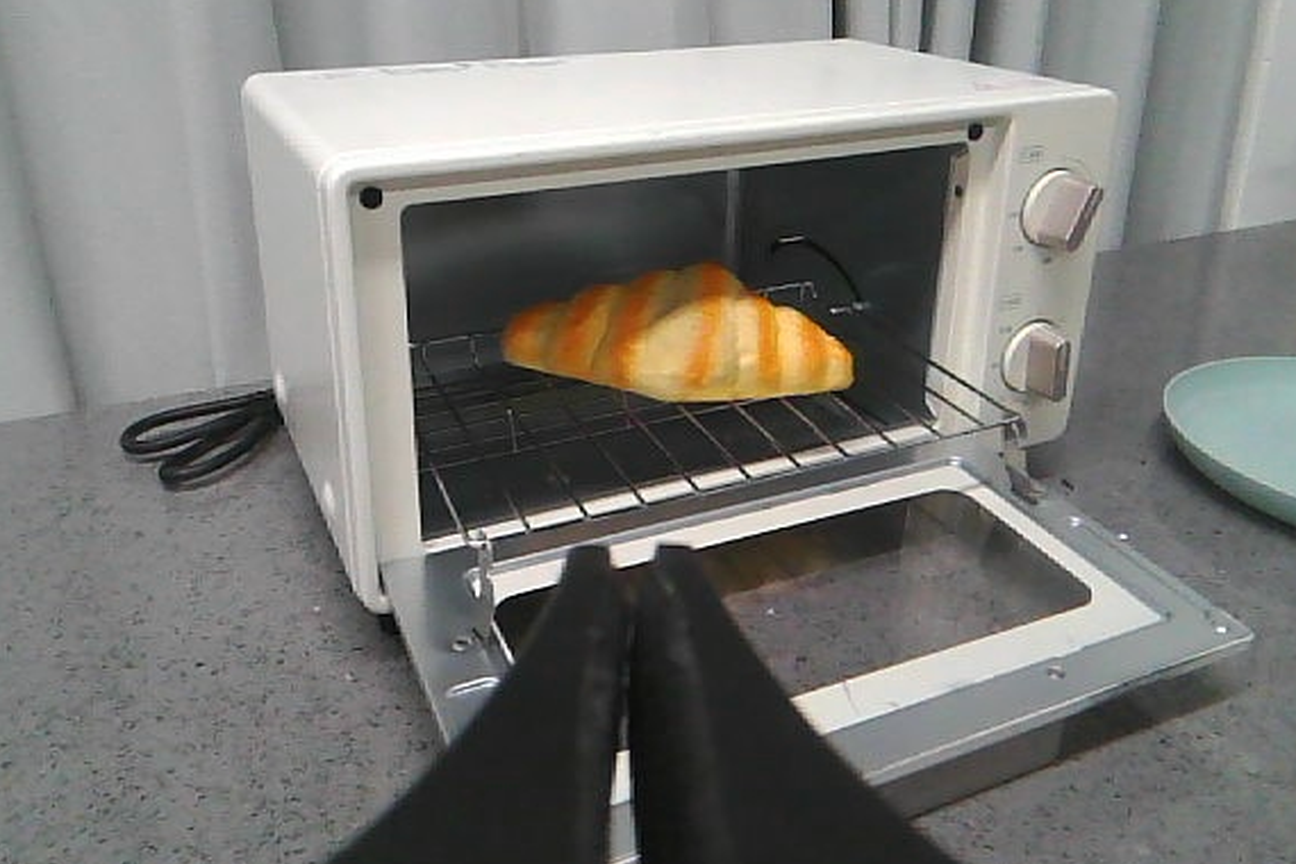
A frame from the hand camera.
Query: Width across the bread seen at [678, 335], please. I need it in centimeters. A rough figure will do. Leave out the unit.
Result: 6
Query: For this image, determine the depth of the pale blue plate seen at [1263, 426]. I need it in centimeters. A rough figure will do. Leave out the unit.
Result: 63
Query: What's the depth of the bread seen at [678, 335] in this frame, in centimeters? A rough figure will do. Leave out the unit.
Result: 47
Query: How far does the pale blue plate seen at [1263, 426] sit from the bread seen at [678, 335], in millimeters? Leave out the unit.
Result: 373
